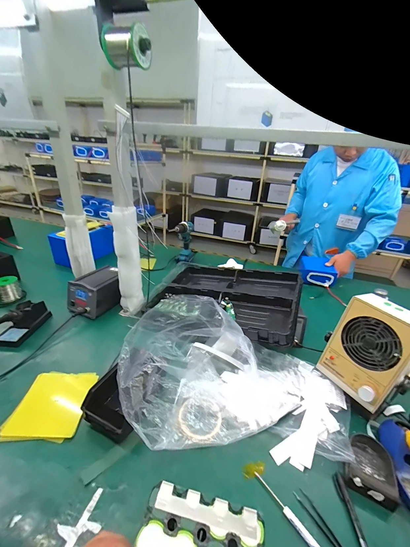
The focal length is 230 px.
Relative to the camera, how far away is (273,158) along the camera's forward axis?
250.6 centimetres

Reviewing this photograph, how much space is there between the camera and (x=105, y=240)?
1.25m

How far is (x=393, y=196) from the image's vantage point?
1.00 meters

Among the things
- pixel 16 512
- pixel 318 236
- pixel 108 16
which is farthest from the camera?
pixel 318 236

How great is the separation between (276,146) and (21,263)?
8.028 ft

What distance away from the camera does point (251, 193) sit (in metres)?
2.58

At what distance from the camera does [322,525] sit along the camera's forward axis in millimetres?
368

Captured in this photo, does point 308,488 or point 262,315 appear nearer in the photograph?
point 308,488

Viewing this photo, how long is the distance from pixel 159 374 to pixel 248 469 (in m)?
0.24

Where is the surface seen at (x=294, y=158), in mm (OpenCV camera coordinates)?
(930, -1190, 2400)

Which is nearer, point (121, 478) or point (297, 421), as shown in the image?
point (121, 478)

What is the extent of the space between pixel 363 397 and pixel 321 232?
0.91 metres

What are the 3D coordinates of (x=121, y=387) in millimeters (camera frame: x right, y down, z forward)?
(-165, 226, 460)

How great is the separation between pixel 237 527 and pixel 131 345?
15.44 inches

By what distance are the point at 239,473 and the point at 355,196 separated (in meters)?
1.17

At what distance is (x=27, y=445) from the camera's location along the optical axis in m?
0.44

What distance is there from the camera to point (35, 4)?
0.58m

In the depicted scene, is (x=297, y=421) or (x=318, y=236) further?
(x=318, y=236)

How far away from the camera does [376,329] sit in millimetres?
493

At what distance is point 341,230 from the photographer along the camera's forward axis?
115.8 cm

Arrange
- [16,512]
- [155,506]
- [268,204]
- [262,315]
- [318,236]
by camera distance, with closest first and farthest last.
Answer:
[155,506] → [16,512] → [262,315] → [318,236] → [268,204]

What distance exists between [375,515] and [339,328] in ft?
1.04

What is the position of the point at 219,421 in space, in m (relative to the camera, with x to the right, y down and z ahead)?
(0.030, 0.304, 0.477)
